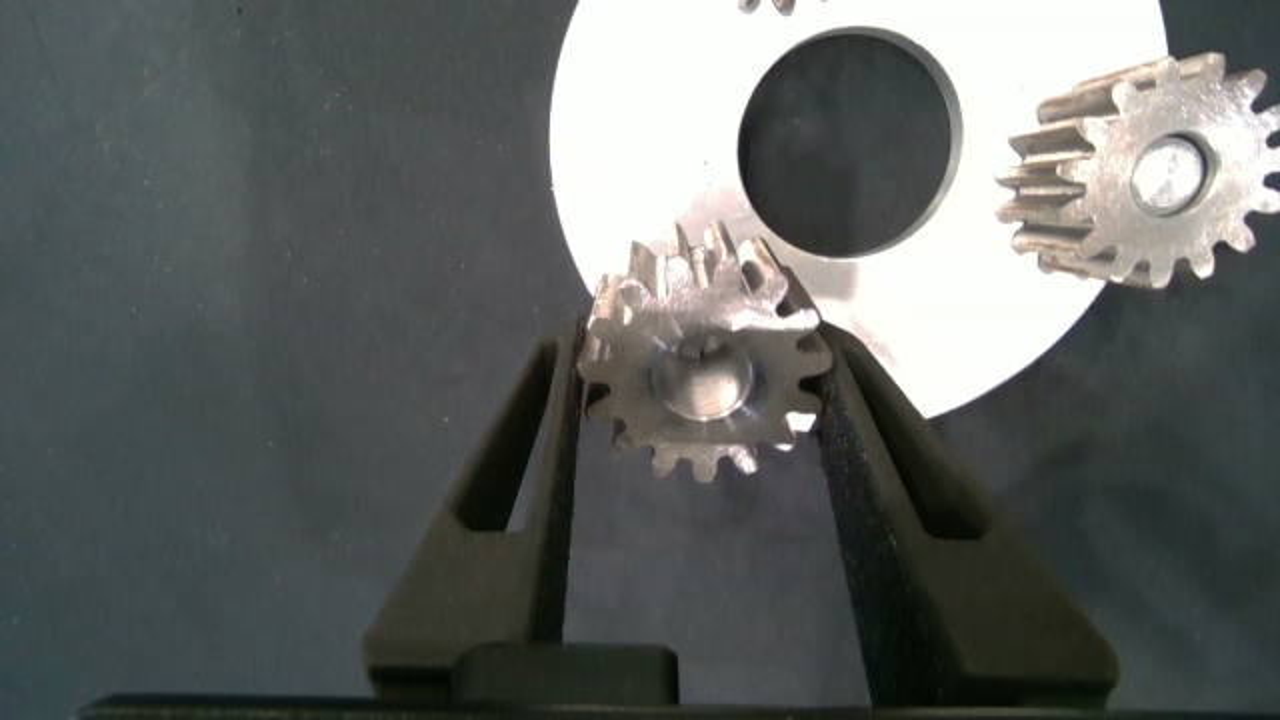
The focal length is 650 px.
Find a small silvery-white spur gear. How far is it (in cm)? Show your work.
Pixel: (705, 347)
Opposite edges: (615, 422), (791, 283)
Apparent span = √((791 - 615)² + (422 - 283)²) = 224 px
Actual span ≈ 3.7 cm
Distance from the camera = focal length × actual span / apparent span = 650 × 3.7 / 224 = 10.7 cm
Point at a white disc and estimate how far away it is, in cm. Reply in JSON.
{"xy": [953, 307], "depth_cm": 15.7}
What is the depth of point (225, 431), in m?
0.183
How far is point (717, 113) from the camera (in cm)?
14.8
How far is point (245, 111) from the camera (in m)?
0.161
